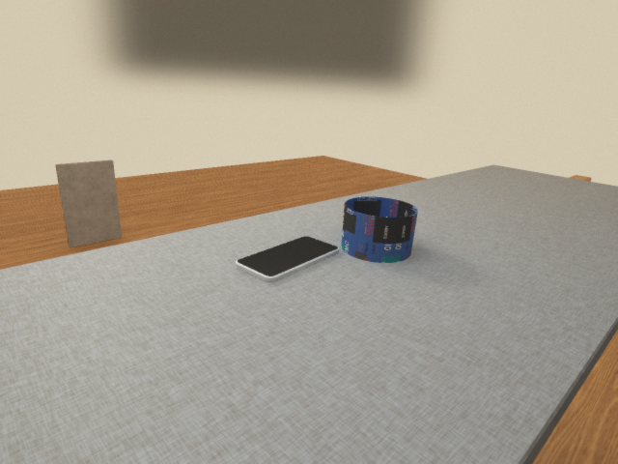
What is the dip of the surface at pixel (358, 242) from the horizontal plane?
89 deg
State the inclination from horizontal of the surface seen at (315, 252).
1 deg
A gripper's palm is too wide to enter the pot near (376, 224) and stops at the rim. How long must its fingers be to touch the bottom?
0.060m
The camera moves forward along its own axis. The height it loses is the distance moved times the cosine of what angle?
70 deg
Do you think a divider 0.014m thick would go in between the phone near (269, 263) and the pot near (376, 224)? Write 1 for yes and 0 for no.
0
